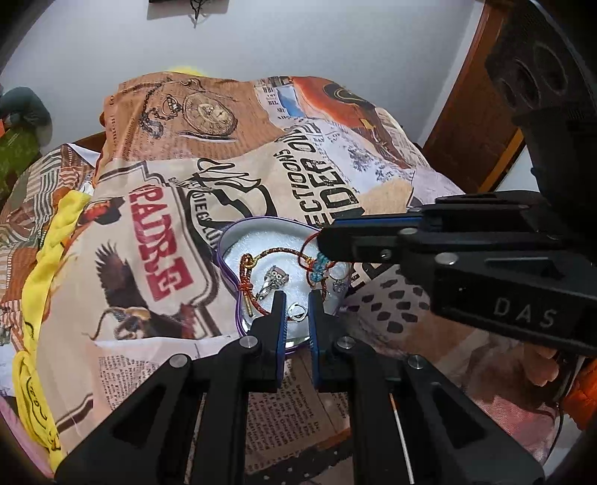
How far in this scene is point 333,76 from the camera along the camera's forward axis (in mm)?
1194

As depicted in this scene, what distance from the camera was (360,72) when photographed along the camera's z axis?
1206 millimetres

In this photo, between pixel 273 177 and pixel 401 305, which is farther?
pixel 273 177

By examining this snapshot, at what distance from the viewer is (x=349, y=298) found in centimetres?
17.8

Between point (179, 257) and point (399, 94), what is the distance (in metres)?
1.948

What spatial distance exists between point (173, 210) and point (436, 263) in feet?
0.693

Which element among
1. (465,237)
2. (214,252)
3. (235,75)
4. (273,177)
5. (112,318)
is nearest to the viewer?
(465,237)

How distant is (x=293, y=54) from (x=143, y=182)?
122.1 cm

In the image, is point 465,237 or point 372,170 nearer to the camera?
point 465,237

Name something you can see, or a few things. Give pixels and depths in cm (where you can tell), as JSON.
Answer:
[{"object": "twisted cord bracelet", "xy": [247, 277]}, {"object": "ring", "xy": [276, 280]}, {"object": "printed bedspread", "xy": [156, 209], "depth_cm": 18.7}, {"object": "red string bracelet", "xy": [314, 266]}, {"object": "heart-shaped tin", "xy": [228, 246], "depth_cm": 16.4}, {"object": "small silver earring", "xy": [297, 311]}]

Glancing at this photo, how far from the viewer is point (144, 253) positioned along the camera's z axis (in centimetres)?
16.1

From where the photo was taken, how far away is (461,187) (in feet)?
5.246

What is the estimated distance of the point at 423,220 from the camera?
0.317 feet

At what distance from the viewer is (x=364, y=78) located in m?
1.257

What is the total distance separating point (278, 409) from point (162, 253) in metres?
0.150

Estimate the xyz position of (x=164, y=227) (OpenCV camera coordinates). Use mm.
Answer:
(-121, -11, 180)

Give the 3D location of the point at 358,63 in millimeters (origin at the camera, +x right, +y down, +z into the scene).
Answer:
(389, -1170, 1146)

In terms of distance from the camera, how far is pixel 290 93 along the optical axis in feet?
1.916
